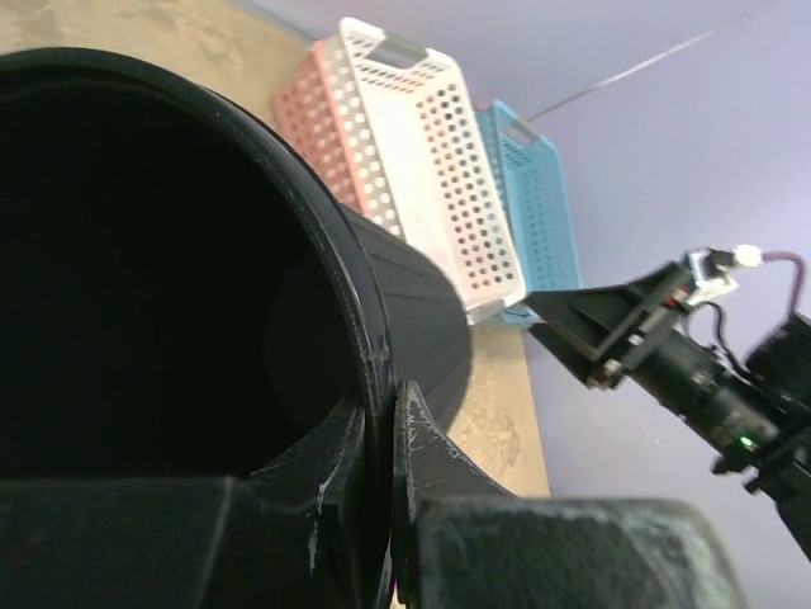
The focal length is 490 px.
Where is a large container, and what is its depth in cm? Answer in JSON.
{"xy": [415, 130], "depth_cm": 62.6}
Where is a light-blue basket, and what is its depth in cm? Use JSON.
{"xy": [525, 161], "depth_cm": 81.0}
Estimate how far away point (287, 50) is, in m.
0.535
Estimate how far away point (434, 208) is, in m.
0.628
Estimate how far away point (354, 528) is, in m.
0.076
